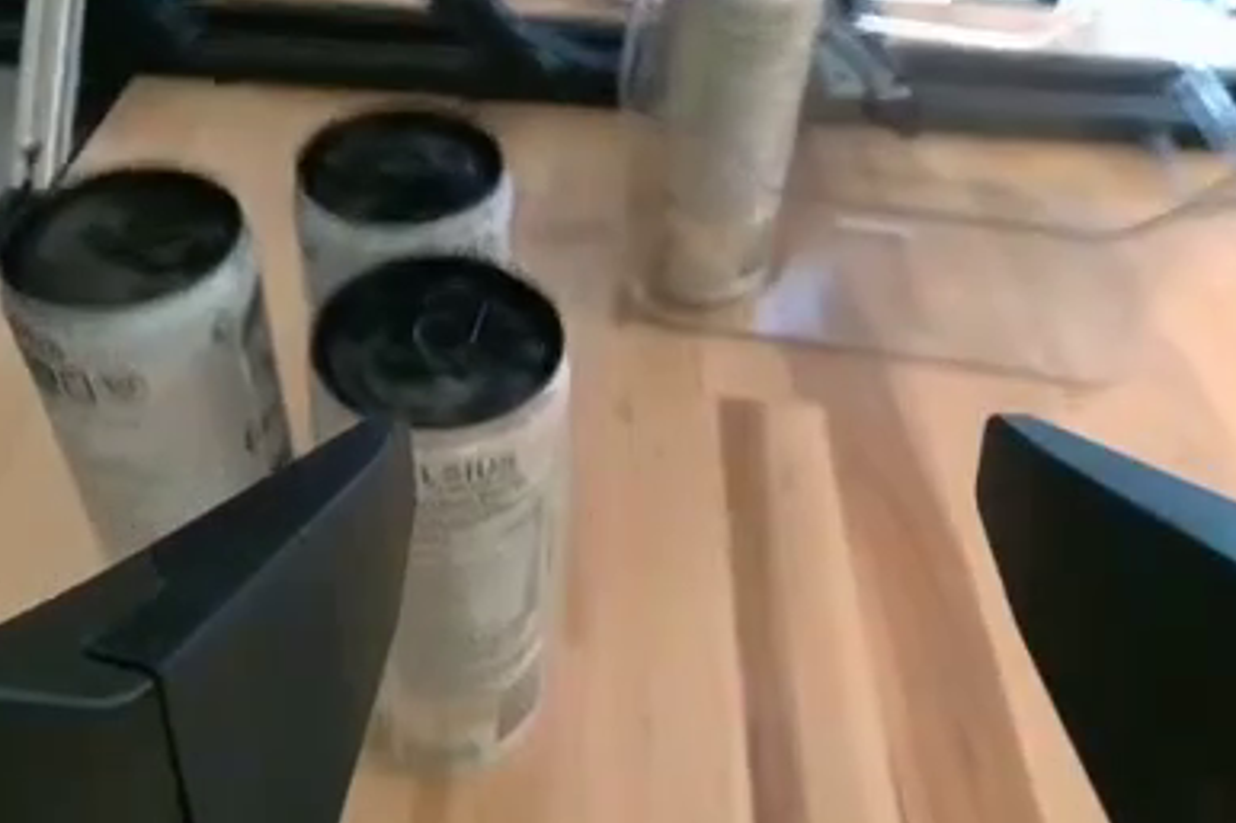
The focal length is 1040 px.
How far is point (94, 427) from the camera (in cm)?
24.3
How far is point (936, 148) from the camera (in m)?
0.598
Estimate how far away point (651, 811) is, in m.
0.301
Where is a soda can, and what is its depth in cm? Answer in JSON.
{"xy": [405, 187], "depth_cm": 26.4}
